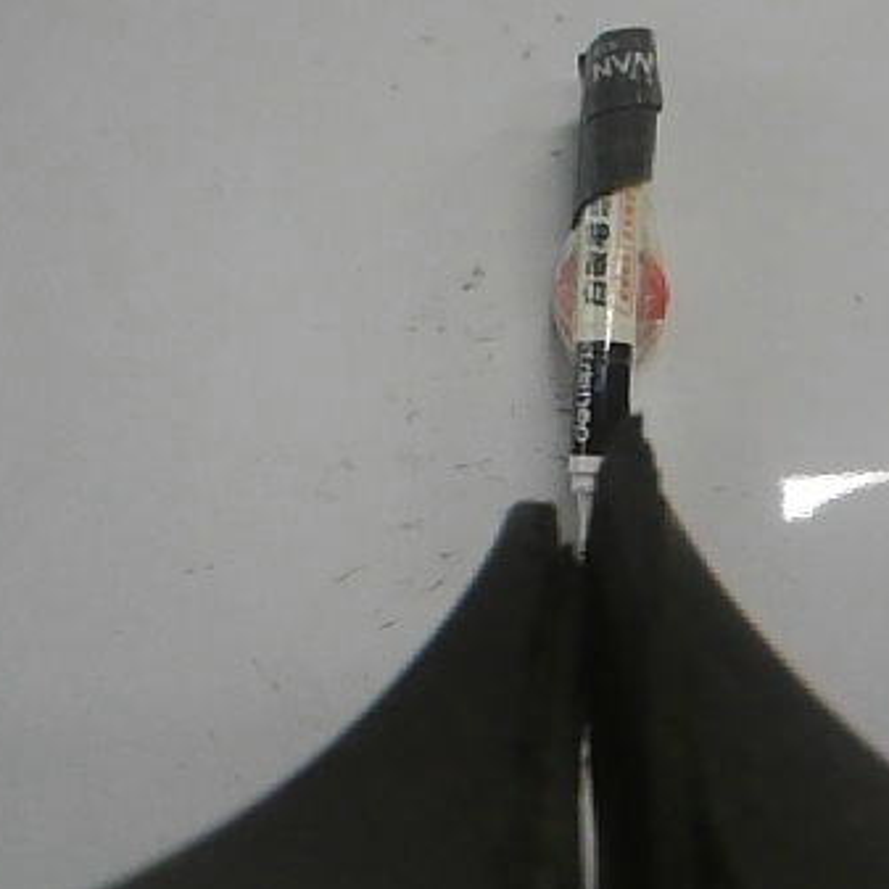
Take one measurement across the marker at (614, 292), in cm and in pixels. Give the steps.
Actual size ≈ 2.8 cm
Edge pixels: (557, 292), (666, 292)
Size in the image = 666 − 557 = 109 px
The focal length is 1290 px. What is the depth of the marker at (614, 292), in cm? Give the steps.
Depth = focal length × actual size / size in the image = 1290 × 2.8 / 109 = 33.1 cm
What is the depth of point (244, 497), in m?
0.340
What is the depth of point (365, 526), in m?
0.336
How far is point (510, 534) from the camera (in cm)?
11.5
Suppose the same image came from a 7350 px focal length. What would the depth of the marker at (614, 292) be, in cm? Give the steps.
Depth = focal length × actual size / size in the image = 7350 × 2.8 / 109 = 188.8 cm
